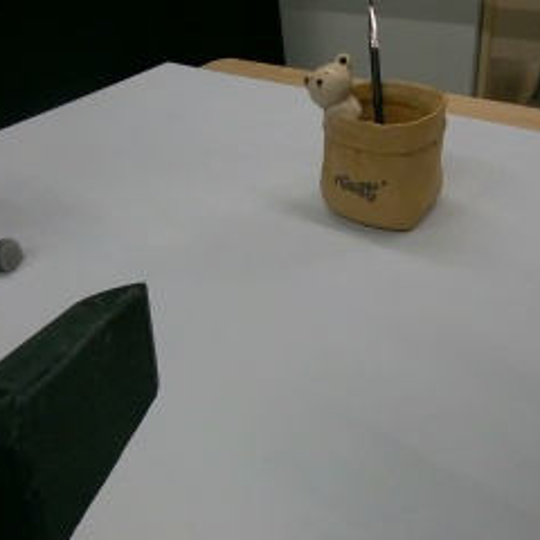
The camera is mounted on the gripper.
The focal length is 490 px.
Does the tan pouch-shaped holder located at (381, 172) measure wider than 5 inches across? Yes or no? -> no
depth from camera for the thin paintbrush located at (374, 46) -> around 13.0 inches
